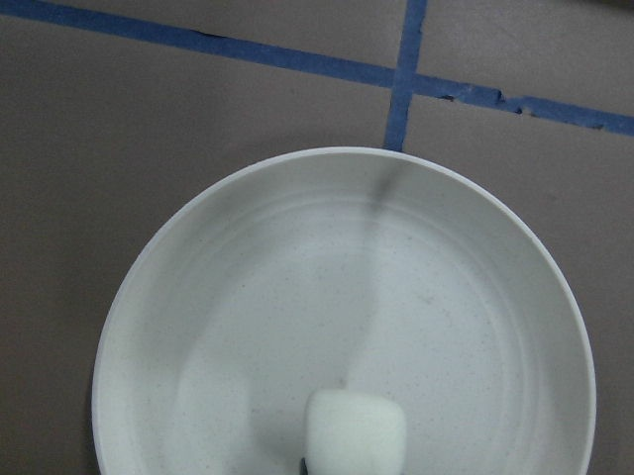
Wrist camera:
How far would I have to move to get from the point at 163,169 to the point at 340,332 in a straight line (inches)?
4.4 inches
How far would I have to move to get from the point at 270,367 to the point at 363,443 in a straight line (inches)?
2.9 inches
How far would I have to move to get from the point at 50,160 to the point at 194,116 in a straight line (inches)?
2.7 inches
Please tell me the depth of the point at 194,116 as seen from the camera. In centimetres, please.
21.7 centimetres
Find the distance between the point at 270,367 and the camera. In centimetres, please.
20.7 centimetres
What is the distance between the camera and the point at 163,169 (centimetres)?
21.5 centimetres
